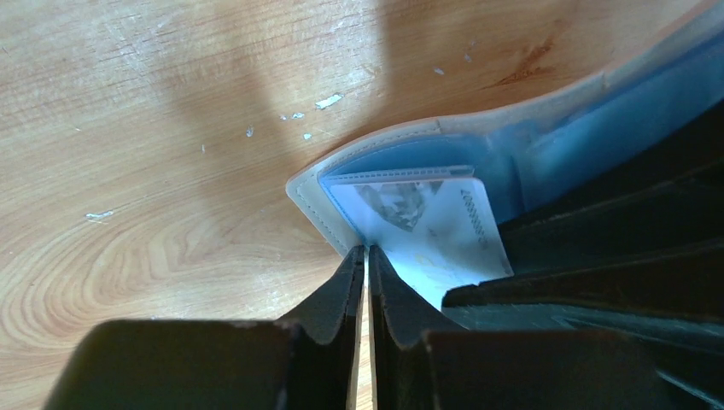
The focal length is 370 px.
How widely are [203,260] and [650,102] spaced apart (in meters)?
0.142

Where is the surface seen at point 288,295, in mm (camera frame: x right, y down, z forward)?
(-34, 36, 154)

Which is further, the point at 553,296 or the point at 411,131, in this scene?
the point at 411,131

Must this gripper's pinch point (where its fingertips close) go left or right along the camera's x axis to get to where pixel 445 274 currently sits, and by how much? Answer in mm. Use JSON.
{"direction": "right", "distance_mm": 29}

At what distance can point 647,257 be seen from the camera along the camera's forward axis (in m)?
0.078

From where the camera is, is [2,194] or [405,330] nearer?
[405,330]

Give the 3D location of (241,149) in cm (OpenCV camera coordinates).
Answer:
(-4.0, -1.9, 11.5)

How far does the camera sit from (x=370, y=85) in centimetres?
11.8

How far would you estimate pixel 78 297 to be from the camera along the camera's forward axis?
125 mm

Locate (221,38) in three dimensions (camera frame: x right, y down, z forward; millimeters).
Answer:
(-39, -45, 98)

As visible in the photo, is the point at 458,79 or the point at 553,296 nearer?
the point at 553,296

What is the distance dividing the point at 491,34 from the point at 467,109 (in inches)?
1.00

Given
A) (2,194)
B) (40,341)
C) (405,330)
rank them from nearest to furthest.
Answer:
(405,330) → (2,194) → (40,341)

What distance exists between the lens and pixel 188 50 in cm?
9.7

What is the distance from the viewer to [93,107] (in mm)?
97

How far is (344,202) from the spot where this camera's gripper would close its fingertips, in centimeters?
2.8

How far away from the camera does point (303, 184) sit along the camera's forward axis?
0.418 ft

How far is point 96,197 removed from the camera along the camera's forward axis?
0.359 feet

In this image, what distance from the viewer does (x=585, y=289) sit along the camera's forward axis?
85 mm

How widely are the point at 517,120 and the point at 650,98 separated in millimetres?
30

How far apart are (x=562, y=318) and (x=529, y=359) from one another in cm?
6.8

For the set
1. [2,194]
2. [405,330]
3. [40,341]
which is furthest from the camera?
[40,341]

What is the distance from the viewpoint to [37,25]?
0.279ft

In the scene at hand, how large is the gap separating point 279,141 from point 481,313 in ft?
0.266

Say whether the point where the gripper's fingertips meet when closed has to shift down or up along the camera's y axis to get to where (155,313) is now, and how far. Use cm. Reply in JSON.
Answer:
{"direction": "down", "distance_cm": 2.2}

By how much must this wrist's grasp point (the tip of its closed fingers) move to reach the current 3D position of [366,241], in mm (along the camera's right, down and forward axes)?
(1, -5, -9)
